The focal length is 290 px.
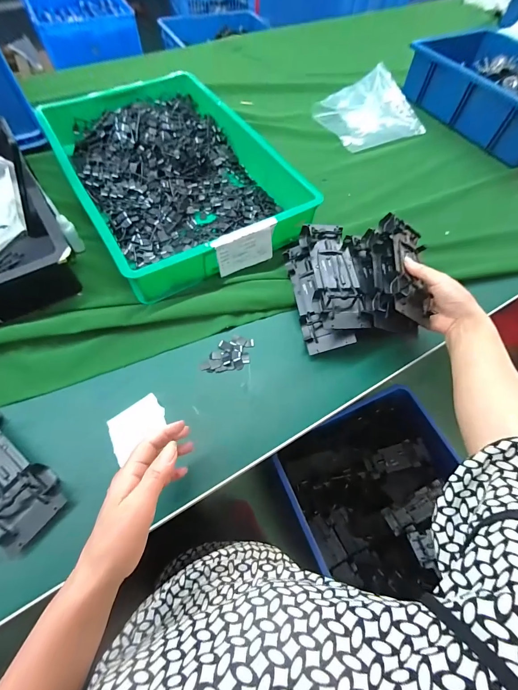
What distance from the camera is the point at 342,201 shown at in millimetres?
622

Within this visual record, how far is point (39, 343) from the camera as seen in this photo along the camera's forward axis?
434 millimetres

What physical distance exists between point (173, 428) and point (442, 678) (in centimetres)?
26.7

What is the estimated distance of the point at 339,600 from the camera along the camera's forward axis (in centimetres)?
23.8

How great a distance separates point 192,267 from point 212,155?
0.33m

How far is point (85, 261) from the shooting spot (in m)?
0.54

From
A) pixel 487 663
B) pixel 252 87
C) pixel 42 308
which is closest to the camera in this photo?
pixel 487 663

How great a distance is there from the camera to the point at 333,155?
702mm

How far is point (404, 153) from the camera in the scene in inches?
27.95

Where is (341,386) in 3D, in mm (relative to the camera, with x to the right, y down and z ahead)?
(128, 64, 454)

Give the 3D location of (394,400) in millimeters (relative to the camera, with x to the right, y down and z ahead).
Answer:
(432, 177, 928)

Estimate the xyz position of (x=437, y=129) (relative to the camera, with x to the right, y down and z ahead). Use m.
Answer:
(0.471, -0.568, 0.769)

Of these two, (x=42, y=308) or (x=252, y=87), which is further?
(x=252, y=87)

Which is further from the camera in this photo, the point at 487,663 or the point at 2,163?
the point at 2,163

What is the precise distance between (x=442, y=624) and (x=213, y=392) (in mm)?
324

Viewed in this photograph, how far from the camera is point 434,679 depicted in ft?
0.56

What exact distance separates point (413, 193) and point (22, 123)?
2.700 feet

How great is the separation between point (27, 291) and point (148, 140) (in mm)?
405

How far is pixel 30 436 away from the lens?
15.61 inches

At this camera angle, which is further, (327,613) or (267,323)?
(267,323)

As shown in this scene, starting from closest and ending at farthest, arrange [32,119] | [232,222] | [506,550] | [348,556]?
[506,550] < [232,222] < [32,119] < [348,556]

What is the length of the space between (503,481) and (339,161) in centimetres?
69.8

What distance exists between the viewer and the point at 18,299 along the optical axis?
1.424 feet
